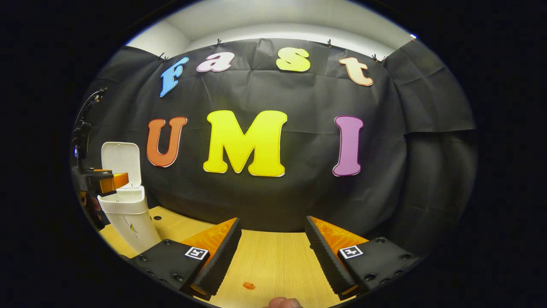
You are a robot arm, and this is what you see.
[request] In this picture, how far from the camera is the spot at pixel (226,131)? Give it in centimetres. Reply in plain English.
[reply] The distance between the lens and the spot at pixel (226,131) is 55.7 cm.
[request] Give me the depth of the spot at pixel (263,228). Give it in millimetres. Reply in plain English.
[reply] The spot at pixel (263,228) sits 589 mm from the camera.
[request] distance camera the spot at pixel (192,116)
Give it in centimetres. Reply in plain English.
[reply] The spot at pixel (192,116) lies at roughly 56.5 cm from the camera.
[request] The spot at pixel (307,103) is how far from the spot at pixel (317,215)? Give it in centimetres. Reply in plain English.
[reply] The spot at pixel (307,103) lies at a distance from the spot at pixel (317,215) of about 59.1 cm.
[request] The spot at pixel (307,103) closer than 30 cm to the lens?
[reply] No.
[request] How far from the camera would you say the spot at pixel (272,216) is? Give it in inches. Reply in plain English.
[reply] From where the picture was taken, the spot at pixel (272,216) is about 22.5 in away.
